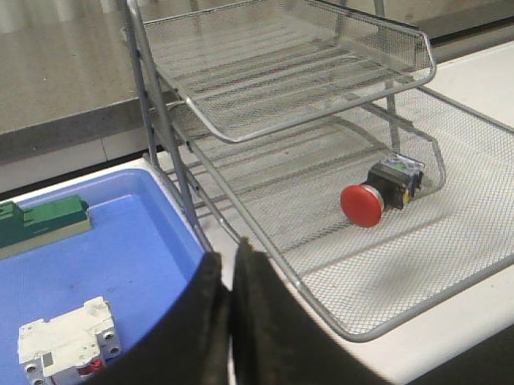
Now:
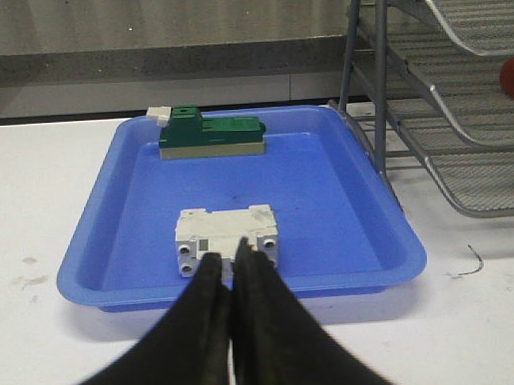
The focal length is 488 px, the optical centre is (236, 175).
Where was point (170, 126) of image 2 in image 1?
out of view
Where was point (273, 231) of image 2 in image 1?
[110, 323]
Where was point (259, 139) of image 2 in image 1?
[84, 217]
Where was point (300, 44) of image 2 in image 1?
[102, 112]
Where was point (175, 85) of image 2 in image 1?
out of view
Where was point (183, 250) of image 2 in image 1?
[30, 369]
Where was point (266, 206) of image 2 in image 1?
[100, 299]
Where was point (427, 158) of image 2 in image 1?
[222, 218]
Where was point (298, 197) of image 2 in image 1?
[130, 269]
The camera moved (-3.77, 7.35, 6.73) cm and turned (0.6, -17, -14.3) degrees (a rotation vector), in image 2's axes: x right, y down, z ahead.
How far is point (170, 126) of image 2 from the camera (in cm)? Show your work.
Match in image 1: out of view, so can't triangulate
Depth ≈ 53.9 cm
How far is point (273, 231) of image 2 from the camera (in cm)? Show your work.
Match in image 1: (110, 323)
Lens distortion: small
Without the rotation = (110, 323) rotated by (-0.6, 17, 14.3) degrees = (224, 306)
Shift in y = 306 - 231 = 75 px
Pixels from centre = 306 - 175 = 131 px
Depth = (focal length × move down - pixels from centre × move ahead) / shift = (488 × 7.35 - 131 × 6.73) / 75 = (3586.8 - 881.63) / 75 = 2705.17 / 75 = 36.1 cm
